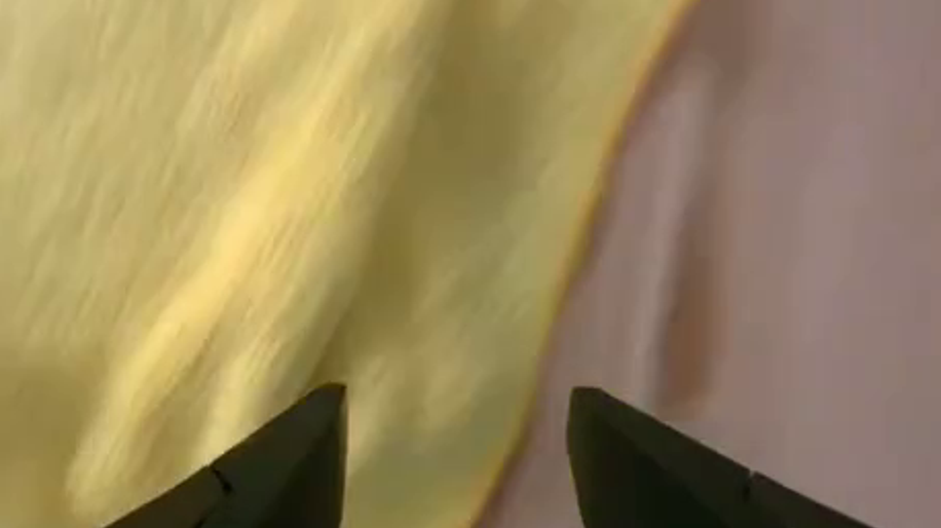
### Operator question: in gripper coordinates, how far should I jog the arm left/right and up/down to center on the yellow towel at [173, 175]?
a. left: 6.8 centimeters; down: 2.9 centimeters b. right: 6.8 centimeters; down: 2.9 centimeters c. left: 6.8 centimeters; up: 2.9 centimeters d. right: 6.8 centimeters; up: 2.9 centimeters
c.

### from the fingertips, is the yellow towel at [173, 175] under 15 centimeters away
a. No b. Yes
b.

